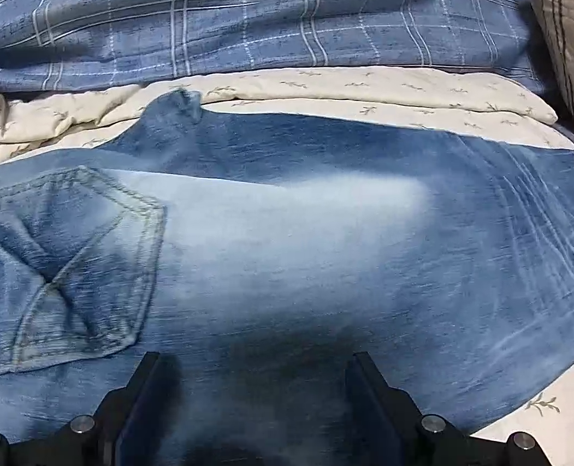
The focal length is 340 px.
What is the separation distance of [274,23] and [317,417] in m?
0.40

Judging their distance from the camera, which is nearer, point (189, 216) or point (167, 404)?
point (167, 404)

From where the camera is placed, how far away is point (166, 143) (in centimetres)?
18.9

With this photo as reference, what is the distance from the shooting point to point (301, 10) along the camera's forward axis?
34.1cm

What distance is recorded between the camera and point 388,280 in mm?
143

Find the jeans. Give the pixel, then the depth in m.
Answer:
(256, 246), 0.146 m

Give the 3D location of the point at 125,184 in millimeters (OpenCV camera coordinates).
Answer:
(-80, -26, 153)

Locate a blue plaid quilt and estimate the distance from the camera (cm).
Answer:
[202,23], 32.8 cm

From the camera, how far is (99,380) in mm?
95

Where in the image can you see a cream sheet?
(557, 405)

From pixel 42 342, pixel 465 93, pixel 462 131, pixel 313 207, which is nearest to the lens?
pixel 42 342

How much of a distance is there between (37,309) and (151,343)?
0.158 feet

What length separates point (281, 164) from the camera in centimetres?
19.9

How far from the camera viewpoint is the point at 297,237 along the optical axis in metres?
0.15

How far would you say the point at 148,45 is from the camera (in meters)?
0.32

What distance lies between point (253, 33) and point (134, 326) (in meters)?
0.36

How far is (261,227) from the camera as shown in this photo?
152 millimetres

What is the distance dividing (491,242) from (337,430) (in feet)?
0.44

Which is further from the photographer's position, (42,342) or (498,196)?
(498,196)

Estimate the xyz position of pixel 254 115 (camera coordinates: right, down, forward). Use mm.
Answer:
(-21, -84, 229)
